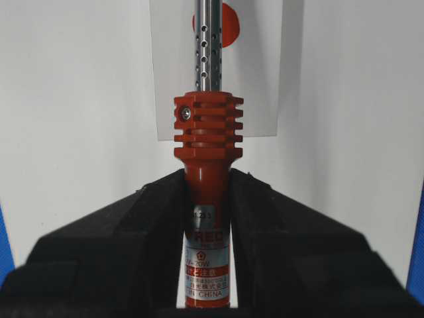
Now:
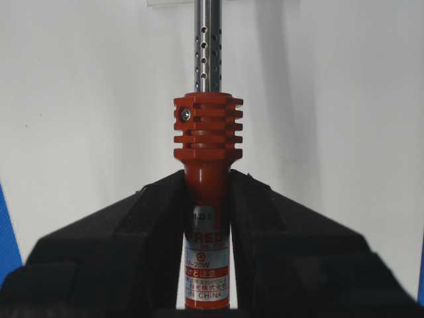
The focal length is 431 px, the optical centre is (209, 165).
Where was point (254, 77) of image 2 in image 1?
hidden
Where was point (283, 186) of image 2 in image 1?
hidden
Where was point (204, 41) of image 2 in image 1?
moved
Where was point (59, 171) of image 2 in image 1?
hidden
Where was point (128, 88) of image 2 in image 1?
hidden
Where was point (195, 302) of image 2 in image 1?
moved
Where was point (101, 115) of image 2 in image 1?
hidden
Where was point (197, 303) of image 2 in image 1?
moved
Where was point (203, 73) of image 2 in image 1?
moved
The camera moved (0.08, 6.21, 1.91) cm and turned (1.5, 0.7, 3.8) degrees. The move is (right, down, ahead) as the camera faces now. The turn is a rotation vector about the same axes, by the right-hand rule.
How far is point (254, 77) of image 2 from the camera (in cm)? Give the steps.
Same point in image 1: hidden, so can't triangulate
Depth ~ 21.1 cm
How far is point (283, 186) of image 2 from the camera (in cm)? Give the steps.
Same point in image 1: hidden, so can't triangulate
Depth ~ 23.2 cm
